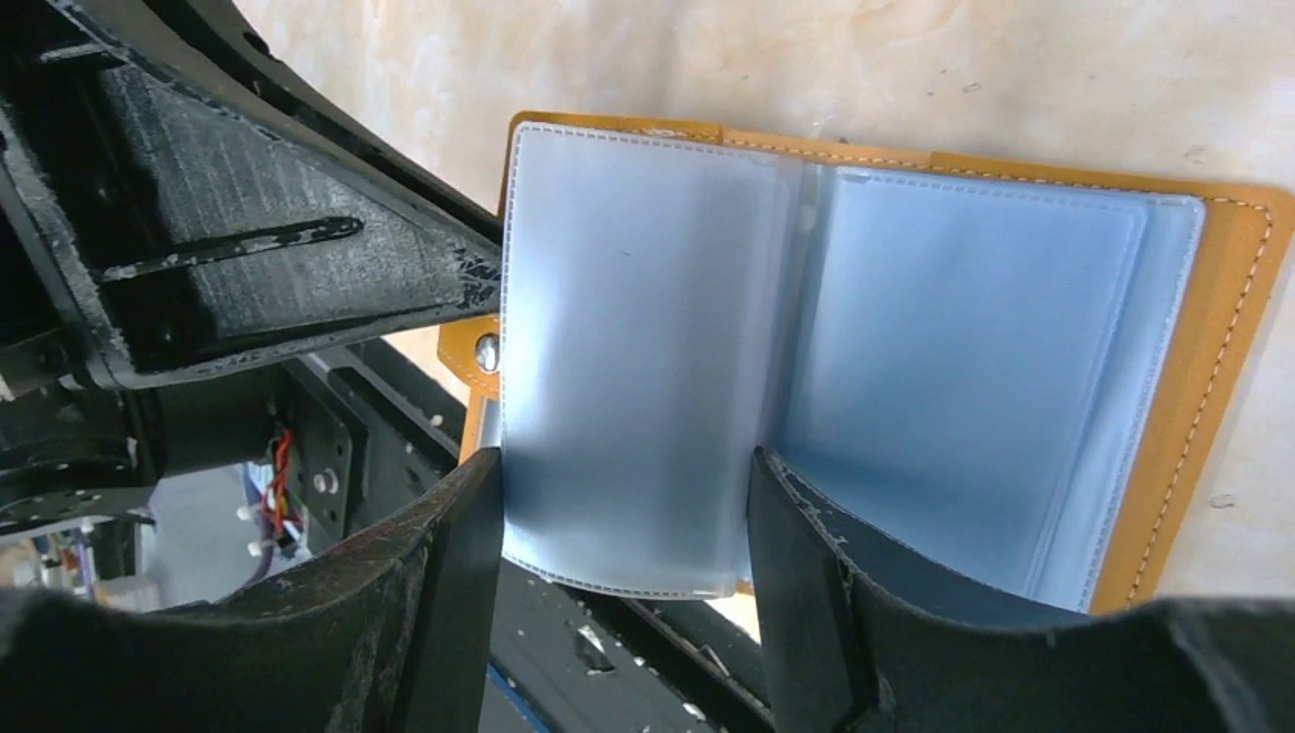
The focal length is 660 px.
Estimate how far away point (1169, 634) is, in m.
0.033
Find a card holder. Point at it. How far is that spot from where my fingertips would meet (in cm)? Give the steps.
Where the fingertips would meet: at (630, 462), depth ≈ 14.9 cm
Card holder: at (901, 324), depth ≈ 13.5 cm
Ahead = object depth − fingertip depth = 13.5 − 14.9 = -1.4 cm
Right of the fingertips ≈ 5.6 cm
Down from the fingertips ≈ -3.0 cm
Total distance = √(ahead² + right² + down²) = √((-1.4)² + 5.6² + (-3.0)²) = 6.5 cm
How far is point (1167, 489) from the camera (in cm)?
11.9
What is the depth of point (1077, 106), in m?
0.124
